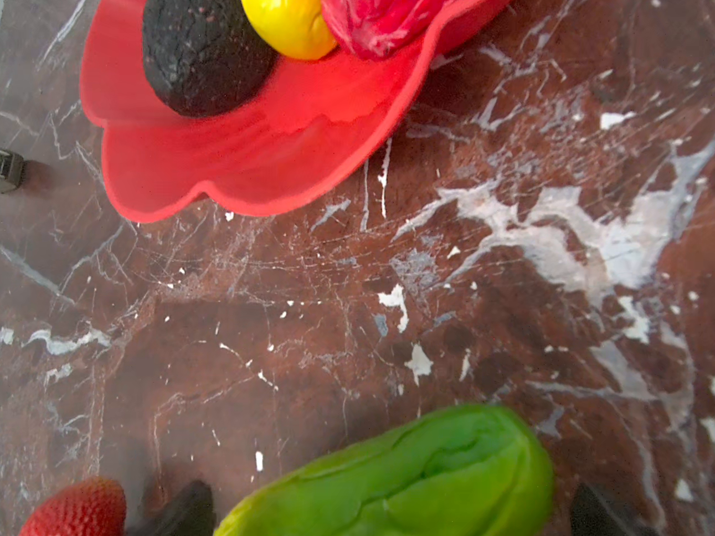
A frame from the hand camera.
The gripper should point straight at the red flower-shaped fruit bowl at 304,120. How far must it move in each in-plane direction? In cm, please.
left 3.7, up 7.3

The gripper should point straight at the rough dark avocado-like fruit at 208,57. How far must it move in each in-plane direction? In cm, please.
left 7.6, up 9.7

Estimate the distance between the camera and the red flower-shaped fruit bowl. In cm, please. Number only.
17.8

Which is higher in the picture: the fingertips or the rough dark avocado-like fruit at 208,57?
the rough dark avocado-like fruit at 208,57

